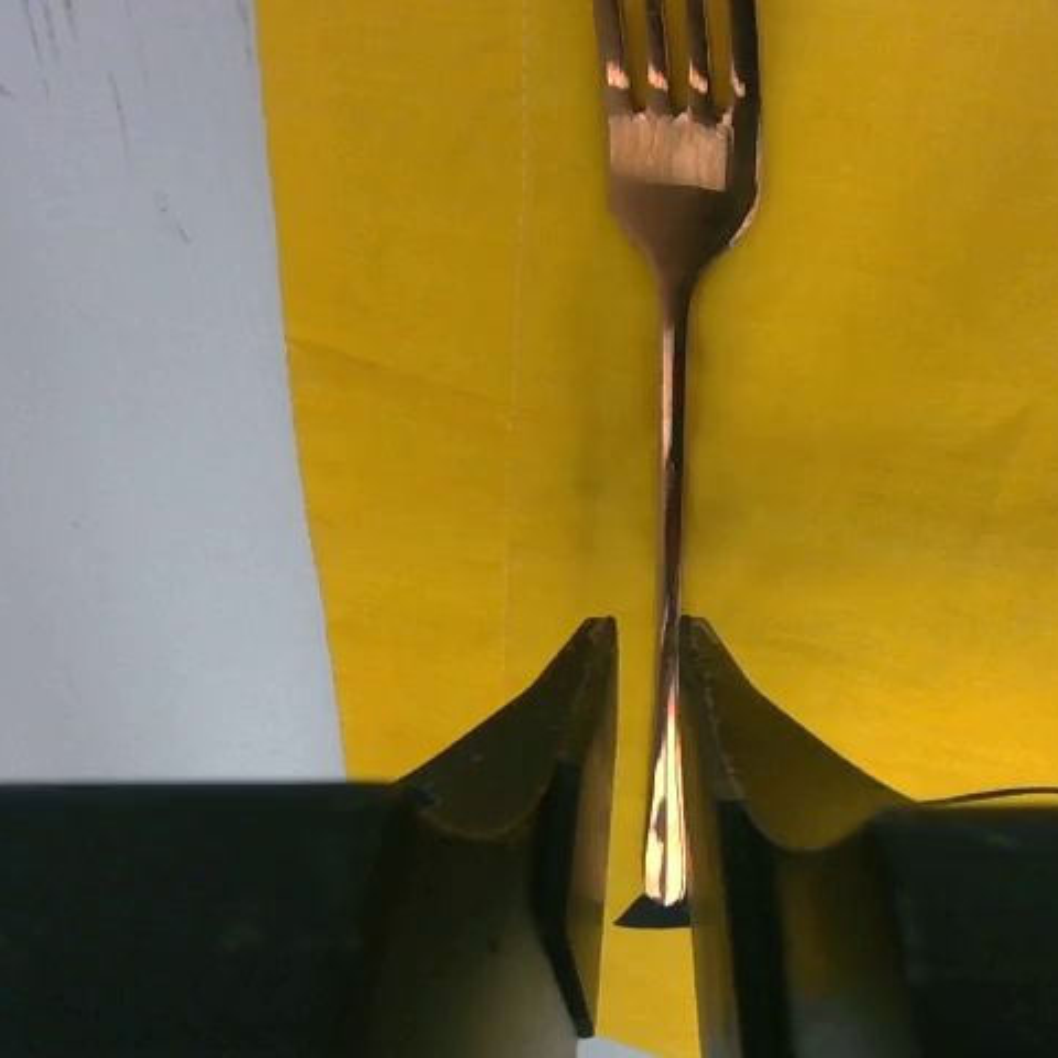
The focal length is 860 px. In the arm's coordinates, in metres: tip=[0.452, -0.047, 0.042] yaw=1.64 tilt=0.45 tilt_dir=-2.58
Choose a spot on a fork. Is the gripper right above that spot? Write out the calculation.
Fork: pixel (684, 164)
Where the gripper would land: (666, 589)
Offset right in the picture ≈ 0.004 m
Offset up in the picture ≈ 0.076 m
Picture right, in the arm's axes = (cos(yaw), sin(yaw)) = (cos(1.64), sin(1.64)) = (-0.069, 0.998)
Picture up, in the arm's axes = (-sin(yaw), cos(yaw)) = (-0.998, -0.069)
Move = offset right × picture right + offset up × picture up = 0.004 × (-0.069, 0.998) + 0.076 × (-0.998, -0.069) = (-0.076, -0.001) m
Goal = tip + move = (0.452, -0.047) + (-0.076, -0.001) = (0.376, -0.048) m
Length of the move = √((-0.076)² + (-0.001)²) = 0.076 m
Lined up (within 0.02 m)? 0.076 ≥ 0.02, so no
